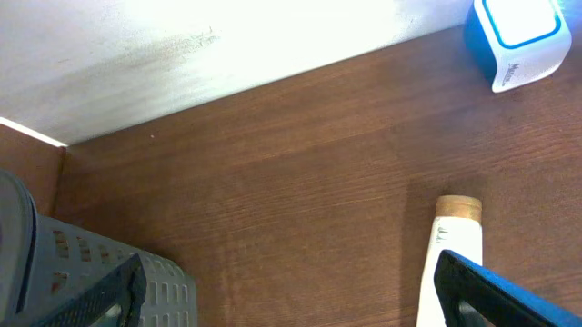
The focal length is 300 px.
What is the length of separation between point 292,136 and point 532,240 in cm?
34.4

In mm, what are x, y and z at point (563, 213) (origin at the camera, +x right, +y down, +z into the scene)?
(324, 59, 349)

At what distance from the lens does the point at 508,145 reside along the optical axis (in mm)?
393

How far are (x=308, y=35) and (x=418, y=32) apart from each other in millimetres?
187

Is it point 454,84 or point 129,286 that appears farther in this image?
point 454,84

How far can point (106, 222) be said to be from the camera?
517 millimetres

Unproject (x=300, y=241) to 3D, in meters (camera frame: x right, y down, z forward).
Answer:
(0.012, 0.108, 0.417)

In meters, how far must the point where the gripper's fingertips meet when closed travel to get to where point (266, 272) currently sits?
0.340

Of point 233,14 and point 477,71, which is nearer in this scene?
point 233,14

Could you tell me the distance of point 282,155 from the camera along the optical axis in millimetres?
476

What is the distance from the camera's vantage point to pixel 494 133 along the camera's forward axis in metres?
0.404

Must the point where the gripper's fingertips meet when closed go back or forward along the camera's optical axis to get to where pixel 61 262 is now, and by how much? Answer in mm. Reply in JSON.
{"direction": "forward", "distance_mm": 118}

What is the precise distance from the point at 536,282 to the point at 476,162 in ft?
0.505

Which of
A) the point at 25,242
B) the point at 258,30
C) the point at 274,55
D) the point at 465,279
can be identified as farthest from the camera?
the point at 274,55

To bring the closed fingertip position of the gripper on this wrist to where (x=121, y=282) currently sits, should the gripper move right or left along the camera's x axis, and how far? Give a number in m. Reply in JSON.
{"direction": "left", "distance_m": 0.047}

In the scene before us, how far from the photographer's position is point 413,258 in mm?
372

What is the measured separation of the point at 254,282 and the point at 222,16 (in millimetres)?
374

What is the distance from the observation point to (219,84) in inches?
20.79

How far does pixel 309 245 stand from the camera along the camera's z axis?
1.352ft

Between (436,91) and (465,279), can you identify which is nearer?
(465,279)

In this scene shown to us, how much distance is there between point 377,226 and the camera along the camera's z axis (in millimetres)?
398

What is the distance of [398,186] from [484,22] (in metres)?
0.243

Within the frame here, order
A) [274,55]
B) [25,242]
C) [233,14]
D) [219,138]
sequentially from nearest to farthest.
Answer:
[25,242] < [233,14] < [274,55] < [219,138]

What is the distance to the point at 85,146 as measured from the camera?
60.2 centimetres

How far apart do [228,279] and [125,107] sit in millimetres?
369

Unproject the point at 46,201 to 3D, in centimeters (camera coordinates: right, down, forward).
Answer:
(-46.3, 6.9, 55.2)

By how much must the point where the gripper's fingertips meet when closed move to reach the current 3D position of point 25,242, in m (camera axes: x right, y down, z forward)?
(-0.156, 0.013, 0.077)
